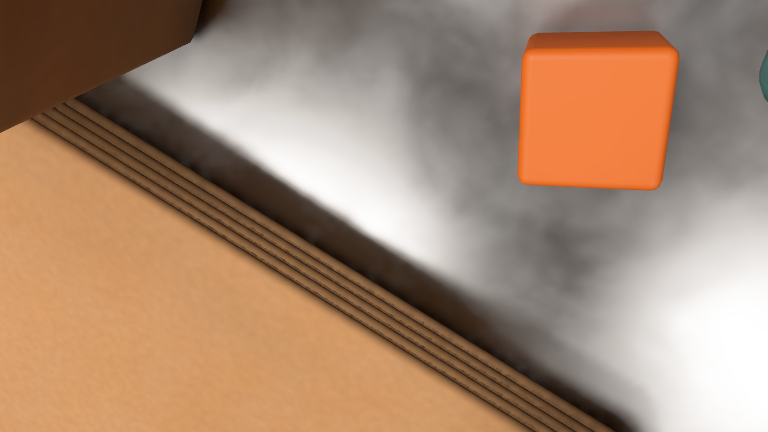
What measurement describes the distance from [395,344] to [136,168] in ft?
0.496

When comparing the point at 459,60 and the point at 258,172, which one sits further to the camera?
the point at 258,172

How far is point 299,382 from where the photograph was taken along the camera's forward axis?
29.9cm

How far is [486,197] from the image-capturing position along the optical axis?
0.277m

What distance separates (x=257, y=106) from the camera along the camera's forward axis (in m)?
0.289

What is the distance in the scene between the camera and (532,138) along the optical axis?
0.705 ft

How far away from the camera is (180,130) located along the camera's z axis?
0.306m

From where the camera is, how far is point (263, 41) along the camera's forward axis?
0.275 metres

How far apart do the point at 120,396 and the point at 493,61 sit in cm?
27.0

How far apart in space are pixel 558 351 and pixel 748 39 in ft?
0.525

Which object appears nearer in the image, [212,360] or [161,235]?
[161,235]

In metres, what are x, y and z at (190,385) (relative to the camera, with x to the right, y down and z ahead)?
(-0.103, 0.090, 0.321)

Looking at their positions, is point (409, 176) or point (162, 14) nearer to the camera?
point (162, 14)

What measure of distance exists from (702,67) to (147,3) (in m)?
0.210

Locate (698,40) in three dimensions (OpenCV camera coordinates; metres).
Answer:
(0.119, -0.066, 0.229)

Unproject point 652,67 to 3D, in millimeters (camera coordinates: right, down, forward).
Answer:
(87, -48, 195)

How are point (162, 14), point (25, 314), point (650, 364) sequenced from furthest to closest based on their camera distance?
point (25, 314) → point (650, 364) → point (162, 14)

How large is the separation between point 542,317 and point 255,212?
0.152 meters

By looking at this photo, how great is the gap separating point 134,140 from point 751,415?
329 millimetres

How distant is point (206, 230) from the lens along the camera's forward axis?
0.921 feet

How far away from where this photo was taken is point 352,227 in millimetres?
302

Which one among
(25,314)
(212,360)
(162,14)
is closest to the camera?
(162,14)

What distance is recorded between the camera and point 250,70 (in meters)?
0.282
